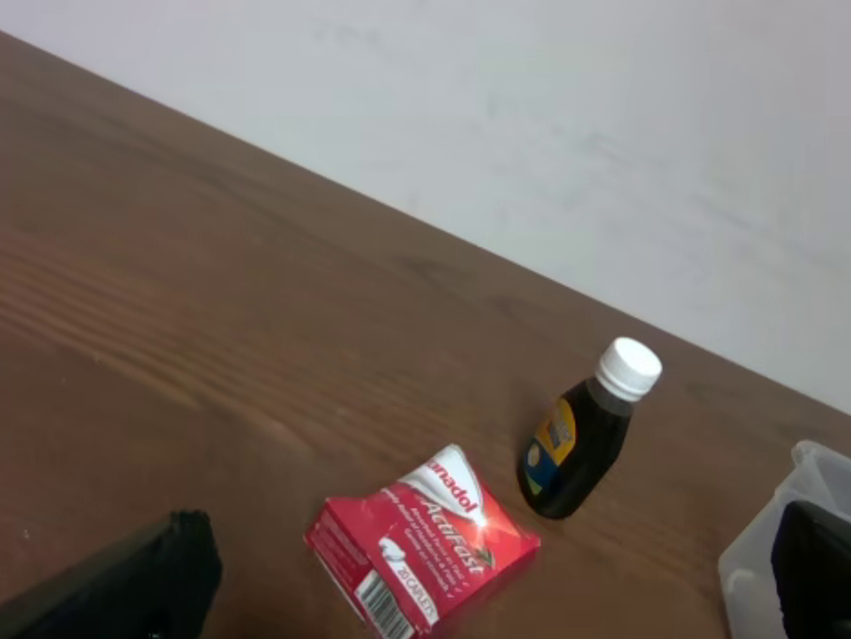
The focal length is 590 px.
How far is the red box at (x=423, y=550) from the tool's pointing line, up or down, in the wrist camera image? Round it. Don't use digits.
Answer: twelve centimetres down
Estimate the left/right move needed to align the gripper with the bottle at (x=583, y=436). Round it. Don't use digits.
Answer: six centimetres right
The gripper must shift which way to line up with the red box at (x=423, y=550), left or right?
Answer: left
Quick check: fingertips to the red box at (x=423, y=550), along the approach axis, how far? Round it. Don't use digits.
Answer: eleven centimetres
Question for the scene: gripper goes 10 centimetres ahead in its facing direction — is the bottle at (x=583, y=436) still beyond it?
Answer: yes
